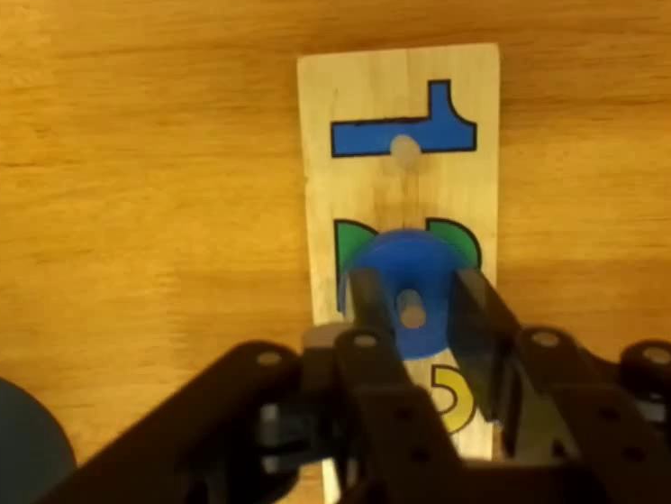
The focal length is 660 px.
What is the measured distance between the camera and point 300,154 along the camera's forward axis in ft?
0.629

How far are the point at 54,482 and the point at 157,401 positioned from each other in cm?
4.0

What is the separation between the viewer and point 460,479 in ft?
0.275

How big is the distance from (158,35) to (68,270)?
0.077 meters

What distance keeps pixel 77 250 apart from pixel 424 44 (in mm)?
119

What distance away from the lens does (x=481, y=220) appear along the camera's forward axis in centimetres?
19.2

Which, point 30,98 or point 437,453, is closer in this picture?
point 437,453

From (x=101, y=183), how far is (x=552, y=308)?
14.2 centimetres

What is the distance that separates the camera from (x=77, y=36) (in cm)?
18.1

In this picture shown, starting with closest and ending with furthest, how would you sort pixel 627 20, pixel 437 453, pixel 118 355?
pixel 437 453, pixel 627 20, pixel 118 355

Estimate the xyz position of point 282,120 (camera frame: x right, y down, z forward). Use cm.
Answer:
(-1.5, -3.8, 18.9)

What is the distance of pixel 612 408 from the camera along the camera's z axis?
101mm

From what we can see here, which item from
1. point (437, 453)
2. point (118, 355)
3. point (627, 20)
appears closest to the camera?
point (437, 453)

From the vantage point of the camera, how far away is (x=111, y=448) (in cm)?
9.5

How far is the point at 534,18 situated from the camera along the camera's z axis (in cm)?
18.1

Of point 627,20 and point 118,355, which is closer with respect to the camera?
point 627,20

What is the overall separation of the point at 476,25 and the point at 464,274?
7.0 cm

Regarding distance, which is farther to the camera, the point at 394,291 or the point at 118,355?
the point at 118,355

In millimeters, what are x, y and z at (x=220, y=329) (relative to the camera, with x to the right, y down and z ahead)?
(-37, 25, 208)

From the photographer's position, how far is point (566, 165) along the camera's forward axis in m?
0.194

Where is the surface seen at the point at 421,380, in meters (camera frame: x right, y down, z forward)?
(0.026, 0.040, 0.205)

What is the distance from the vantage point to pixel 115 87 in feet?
0.608

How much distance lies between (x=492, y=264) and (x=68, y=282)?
129 mm
